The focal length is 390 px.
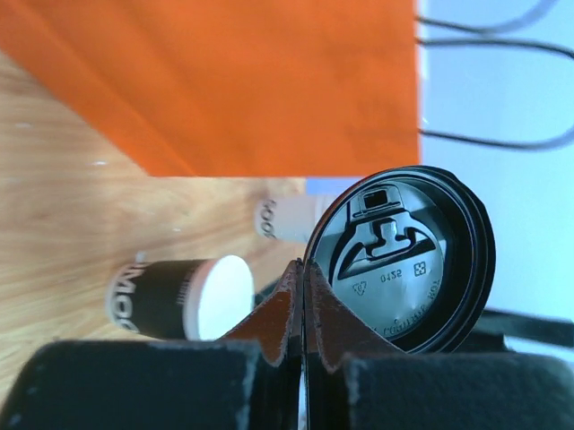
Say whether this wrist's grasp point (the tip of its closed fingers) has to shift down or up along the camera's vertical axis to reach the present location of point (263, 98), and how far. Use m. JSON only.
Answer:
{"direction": "up", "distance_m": 0.098}

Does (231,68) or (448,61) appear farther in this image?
(448,61)

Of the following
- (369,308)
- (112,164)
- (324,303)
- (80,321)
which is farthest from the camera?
(112,164)

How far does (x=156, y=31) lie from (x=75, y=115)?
5.44 inches

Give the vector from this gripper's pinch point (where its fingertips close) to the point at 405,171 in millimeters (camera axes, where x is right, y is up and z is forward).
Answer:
(41, 36, 3)

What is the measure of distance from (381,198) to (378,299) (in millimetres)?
42

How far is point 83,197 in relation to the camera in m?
0.331

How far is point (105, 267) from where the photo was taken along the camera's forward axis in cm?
35.4

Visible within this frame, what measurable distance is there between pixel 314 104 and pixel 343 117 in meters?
0.023

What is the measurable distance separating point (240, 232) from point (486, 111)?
0.583 metres

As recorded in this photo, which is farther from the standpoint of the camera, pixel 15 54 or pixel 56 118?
pixel 56 118

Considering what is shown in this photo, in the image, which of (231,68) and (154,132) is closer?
(231,68)

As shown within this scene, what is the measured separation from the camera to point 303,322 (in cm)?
8.7

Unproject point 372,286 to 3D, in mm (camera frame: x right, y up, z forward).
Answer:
(35, -29, 158)

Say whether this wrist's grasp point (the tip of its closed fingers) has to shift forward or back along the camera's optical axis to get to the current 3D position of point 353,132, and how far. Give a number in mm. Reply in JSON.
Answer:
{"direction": "forward", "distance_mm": 132}

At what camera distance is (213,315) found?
0.315 meters

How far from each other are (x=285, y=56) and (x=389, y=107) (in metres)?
0.074

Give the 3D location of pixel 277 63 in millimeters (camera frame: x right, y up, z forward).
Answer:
(-5, 91, 232)

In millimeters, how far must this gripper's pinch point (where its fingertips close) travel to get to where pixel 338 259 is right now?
16

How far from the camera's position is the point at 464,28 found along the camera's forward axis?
0.791 m

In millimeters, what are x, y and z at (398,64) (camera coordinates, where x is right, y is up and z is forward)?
(63, 85, 215)

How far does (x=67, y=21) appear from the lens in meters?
0.229

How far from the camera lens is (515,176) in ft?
2.587

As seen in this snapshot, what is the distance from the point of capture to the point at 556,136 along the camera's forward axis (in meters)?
0.753

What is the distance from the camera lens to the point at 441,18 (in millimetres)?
804

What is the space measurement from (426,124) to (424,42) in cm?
17.4

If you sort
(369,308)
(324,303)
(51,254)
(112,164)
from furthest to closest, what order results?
(112,164) → (51,254) → (369,308) → (324,303)
